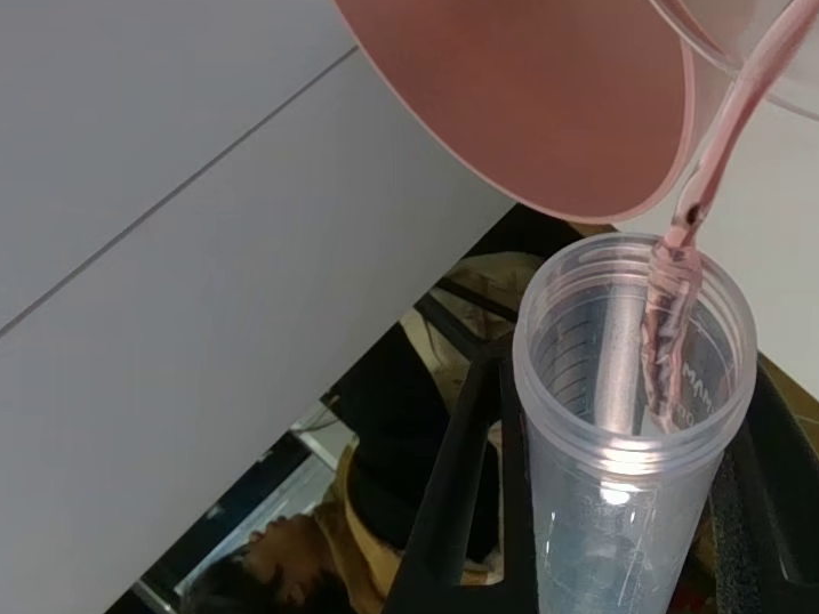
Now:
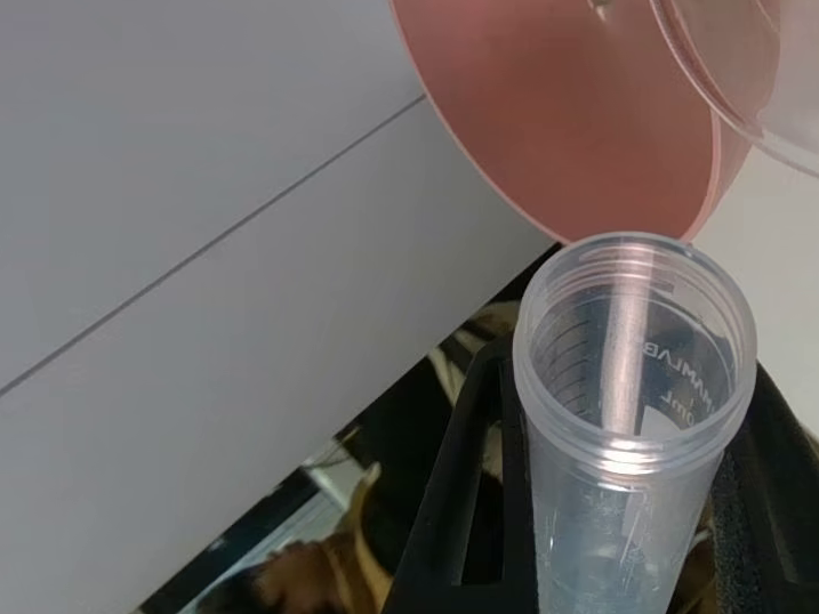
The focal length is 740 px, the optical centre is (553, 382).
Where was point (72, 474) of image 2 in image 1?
[36, 473]
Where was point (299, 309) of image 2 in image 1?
[262, 282]
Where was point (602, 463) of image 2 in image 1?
moved
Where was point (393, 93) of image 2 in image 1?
[338, 41]
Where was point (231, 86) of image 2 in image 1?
[147, 49]
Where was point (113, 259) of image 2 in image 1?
[41, 251]
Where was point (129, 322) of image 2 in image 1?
[72, 315]
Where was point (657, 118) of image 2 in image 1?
[624, 61]
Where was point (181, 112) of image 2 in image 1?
[91, 83]
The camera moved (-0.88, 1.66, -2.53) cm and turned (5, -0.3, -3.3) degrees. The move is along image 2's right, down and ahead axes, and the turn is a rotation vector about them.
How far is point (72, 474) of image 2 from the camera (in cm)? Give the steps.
Match in image 1: (36, 473)
Lens distortion: small
With the camera's turn undone = (36, 473) rotated by (-5, 0.3, 3.3) degrees = (29, 509)
Shift in x = 29 - 72 = -43 px
Pixels from centre = 29 - 553 = -524 px
Depth = (focal length × move right - pixels from centre × move ahead) / shift = (740 × (-0.88) - (-524) × (-2.53)) / (-43) = (-651.2 - 1325.72) / (-43) = -1976.92 / (-43) = 46.0 cm
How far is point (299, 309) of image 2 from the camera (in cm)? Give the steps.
Match in image 1: (262, 282)
Lens distortion: small
With the camera's turn undone = (262, 282) rotated by (-5, 0.3, 3.3) degrees = (273, 331)
Shift in x = 273 - 299 = -26 px
Pixels from centre = 273 - 553 = -280 px
Depth = (focal length × move right - pixels from centre × move ahead) / shift = (740 × (-0.88) - (-280) × (-2.53)) / (-26) = (-651.2 - 708.4) / (-26) = -1359.6 / (-26) = 52.3 cm
